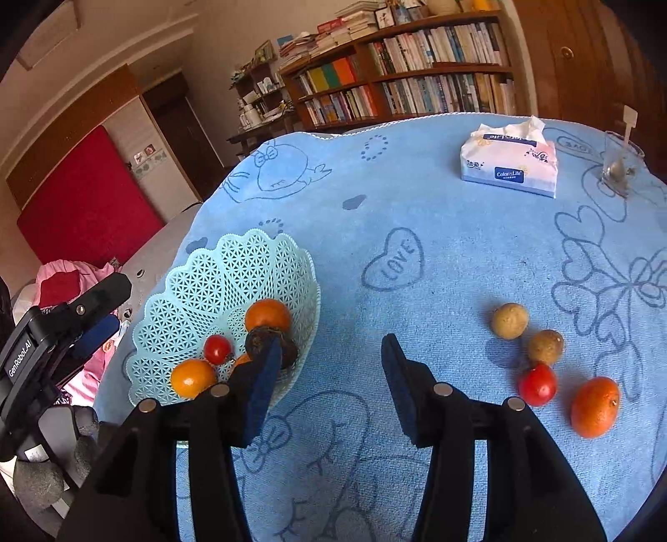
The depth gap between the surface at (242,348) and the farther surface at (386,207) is seven centimetres.
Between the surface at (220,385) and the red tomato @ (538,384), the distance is seventeen centimetres.
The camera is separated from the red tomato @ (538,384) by eleven centimetres.
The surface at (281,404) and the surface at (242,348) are seven centimetres apart.
